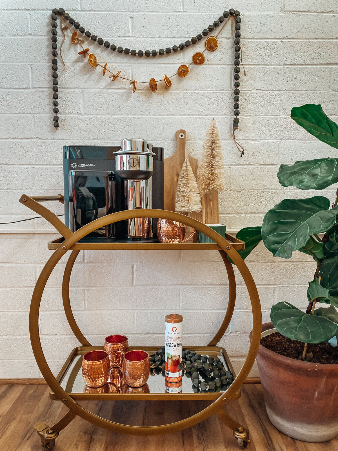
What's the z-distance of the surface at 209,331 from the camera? Approximately 165.8 cm.
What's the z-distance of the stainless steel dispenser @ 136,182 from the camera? Approximately 129.9 cm.
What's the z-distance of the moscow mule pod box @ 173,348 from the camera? Approximately 133.0 cm.
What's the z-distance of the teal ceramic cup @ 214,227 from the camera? Approximately 127.8 cm.
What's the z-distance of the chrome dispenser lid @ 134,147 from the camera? Approximately 126.0 cm.
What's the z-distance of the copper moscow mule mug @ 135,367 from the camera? Approximately 130.4 cm.
